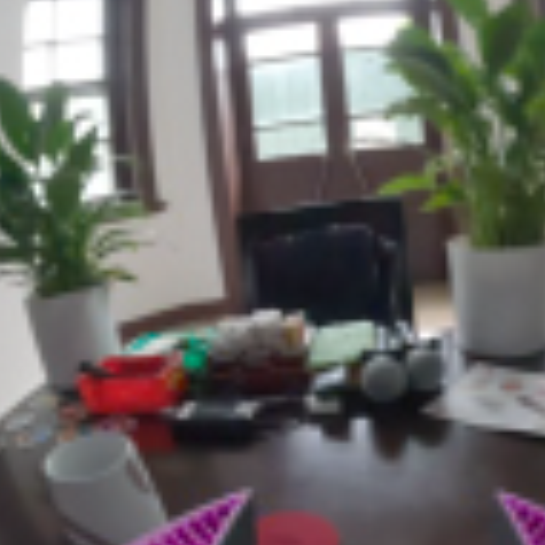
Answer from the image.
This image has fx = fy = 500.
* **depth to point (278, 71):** 355.9 cm
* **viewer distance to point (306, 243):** 118.1 cm
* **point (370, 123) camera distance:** 353.8 cm
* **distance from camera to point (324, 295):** 118.7 cm
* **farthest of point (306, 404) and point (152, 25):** point (152, 25)
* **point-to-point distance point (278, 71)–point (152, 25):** 103.3 cm
